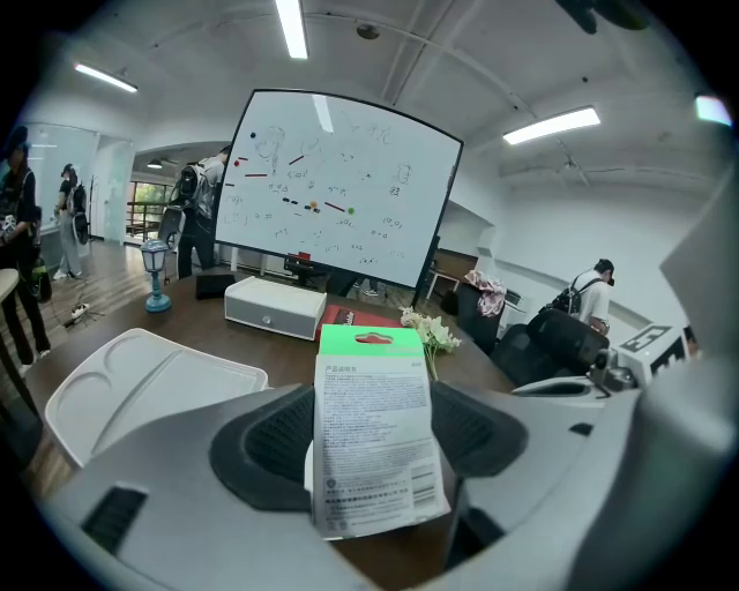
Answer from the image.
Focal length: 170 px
What distance separates pixel (315, 227) from the camera?
31.7 in
What is the distance between the camera and pixel (252, 224)?
29.6 in
Along the viewing direction, how far away is the small package at (375, 443)?
3.0 in
